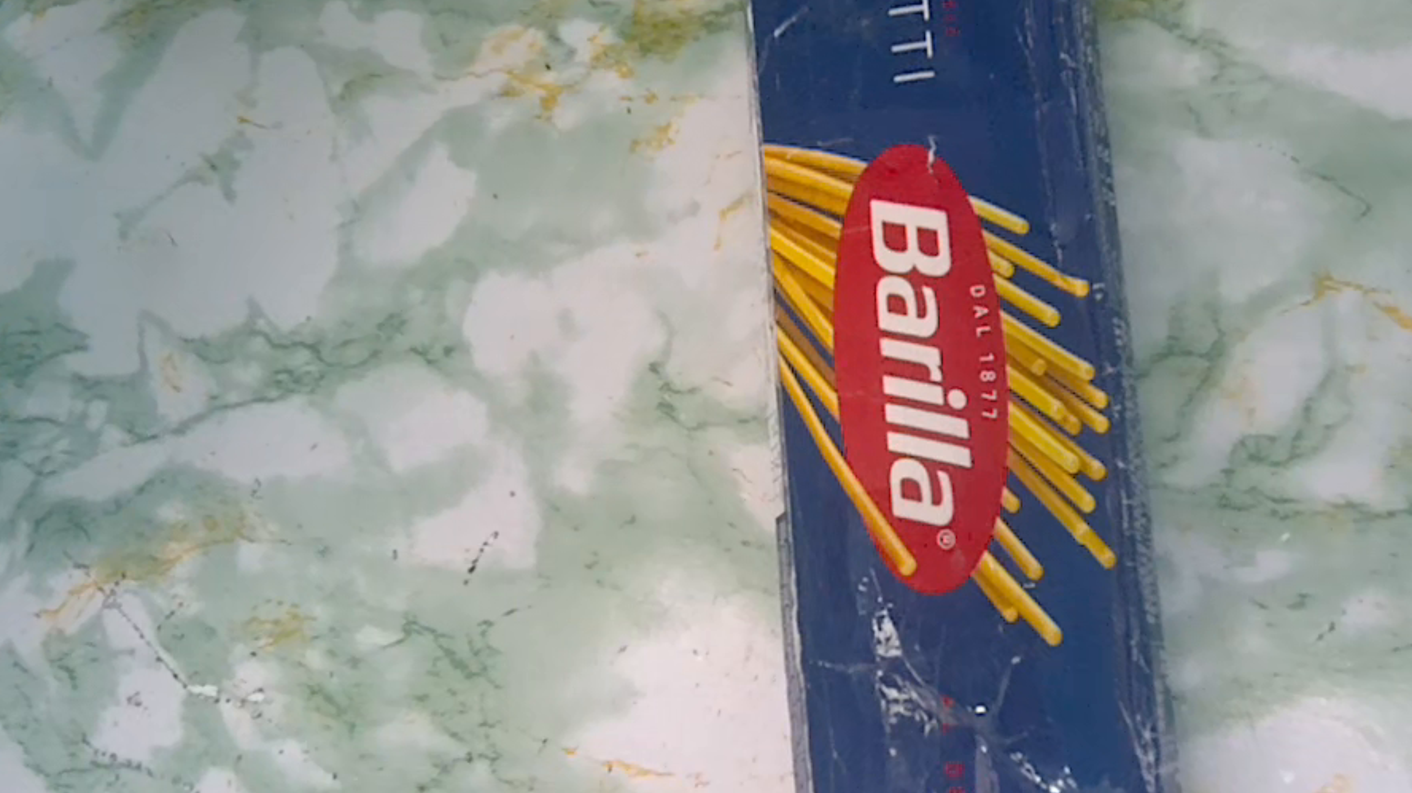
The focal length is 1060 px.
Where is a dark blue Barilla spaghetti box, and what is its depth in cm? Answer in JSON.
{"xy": [965, 531], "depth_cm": 19.5}
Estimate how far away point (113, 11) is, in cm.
33.4
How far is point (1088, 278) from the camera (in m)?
0.206
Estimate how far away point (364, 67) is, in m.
0.302
